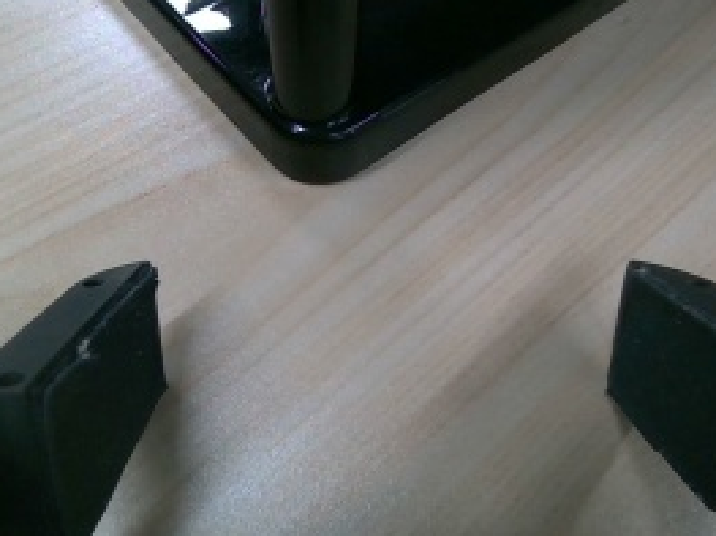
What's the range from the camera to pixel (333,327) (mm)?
108 millimetres.

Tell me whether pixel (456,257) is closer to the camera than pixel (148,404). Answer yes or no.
No.

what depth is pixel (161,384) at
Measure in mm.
99 millimetres.

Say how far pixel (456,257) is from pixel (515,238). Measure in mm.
13 millimetres.

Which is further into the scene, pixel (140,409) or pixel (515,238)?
Pixel (515,238).

